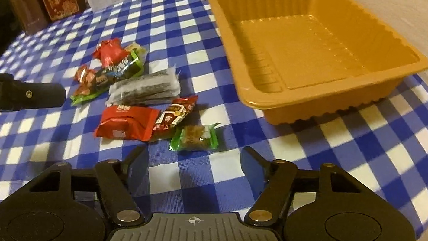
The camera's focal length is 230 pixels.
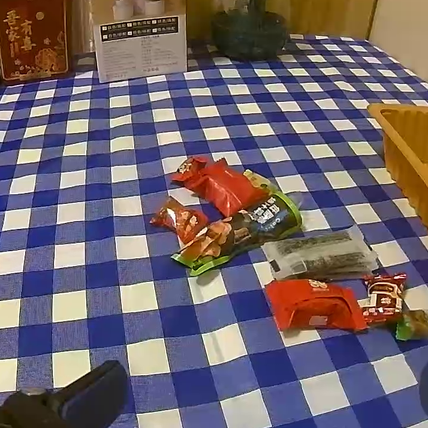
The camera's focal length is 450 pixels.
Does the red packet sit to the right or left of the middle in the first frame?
left
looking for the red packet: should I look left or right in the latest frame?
right
